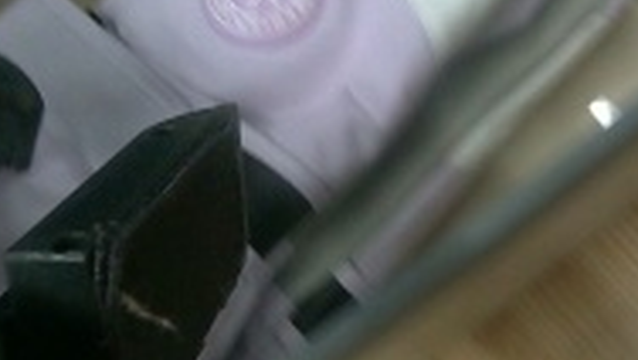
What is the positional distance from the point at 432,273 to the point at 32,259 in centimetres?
7.8

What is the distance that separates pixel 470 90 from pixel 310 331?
0.248 feet

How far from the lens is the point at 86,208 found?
7.5cm

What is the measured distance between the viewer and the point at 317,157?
0.173 m

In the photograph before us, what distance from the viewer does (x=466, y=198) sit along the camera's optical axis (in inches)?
8.82

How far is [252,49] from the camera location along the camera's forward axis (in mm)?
186

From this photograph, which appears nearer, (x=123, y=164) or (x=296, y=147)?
(x=123, y=164)

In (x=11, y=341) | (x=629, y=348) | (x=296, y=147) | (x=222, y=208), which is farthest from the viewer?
(x=629, y=348)

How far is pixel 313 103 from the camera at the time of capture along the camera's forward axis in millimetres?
179

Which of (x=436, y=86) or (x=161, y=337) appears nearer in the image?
(x=161, y=337)

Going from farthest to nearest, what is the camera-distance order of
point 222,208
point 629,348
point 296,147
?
1. point 629,348
2. point 296,147
3. point 222,208

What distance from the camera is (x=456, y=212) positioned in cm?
21.7

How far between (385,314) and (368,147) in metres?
0.054

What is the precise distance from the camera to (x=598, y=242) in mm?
211

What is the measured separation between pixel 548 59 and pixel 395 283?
0.319ft

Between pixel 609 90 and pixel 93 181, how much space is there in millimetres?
189

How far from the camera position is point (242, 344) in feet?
0.579

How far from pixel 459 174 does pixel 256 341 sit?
2.62 inches

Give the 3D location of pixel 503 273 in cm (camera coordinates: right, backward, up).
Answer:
(4.4, -17.4, -2.2)

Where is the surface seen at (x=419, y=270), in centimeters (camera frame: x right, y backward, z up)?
(1.8, -13.3, -1.6)

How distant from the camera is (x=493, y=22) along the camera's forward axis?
0.190 meters

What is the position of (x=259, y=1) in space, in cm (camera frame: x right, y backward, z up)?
(-1.5, -18.9, 4.5)

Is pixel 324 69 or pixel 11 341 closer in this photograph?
pixel 11 341
